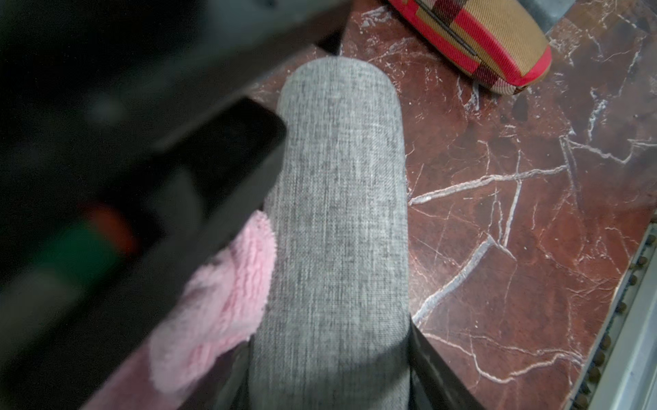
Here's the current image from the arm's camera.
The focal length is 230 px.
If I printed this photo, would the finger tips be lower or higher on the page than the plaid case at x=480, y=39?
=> lower
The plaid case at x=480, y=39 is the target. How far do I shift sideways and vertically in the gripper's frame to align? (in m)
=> 0.102m right and 0.111m up
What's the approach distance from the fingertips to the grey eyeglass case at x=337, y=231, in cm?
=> 1.2cm
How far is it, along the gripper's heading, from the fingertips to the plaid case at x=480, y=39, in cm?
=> 12.0cm
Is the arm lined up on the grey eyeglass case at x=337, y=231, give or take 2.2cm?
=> no
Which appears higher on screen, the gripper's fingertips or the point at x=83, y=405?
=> the gripper's fingertips
